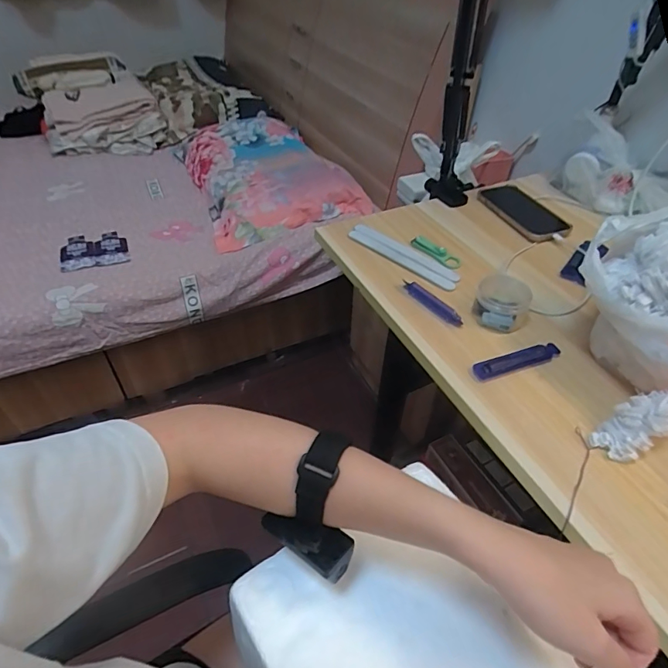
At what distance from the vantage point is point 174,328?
1077 millimetres

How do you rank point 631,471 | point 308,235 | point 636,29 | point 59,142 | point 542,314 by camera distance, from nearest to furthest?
point 631,471
point 542,314
point 636,29
point 308,235
point 59,142

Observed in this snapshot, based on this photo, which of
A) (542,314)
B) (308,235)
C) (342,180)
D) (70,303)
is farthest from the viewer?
(342,180)

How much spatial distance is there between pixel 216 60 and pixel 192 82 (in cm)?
15.4

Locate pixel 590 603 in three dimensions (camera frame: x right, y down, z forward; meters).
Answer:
(0.148, 0.155, 0.258)

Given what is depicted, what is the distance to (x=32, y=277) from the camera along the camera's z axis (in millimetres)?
984

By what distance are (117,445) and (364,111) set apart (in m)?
1.244

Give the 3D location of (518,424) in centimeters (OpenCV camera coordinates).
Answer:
(17.5, 8.6, 42.6)

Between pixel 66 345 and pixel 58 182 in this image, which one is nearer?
pixel 66 345

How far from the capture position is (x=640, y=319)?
1.291 ft

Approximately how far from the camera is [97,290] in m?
0.976

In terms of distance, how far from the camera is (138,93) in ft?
4.872

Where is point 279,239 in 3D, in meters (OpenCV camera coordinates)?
(-0.139, -0.242, 1.145)

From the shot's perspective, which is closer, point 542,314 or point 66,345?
point 542,314

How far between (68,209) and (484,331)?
1164mm

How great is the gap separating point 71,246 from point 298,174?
612mm

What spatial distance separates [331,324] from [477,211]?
2.356 ft

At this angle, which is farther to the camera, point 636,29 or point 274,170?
point 274,170

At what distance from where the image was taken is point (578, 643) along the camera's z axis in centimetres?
25.0

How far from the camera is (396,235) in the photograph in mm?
635

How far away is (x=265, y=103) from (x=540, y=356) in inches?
61.03

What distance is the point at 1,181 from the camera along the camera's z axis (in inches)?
52.99

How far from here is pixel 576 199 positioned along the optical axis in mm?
731
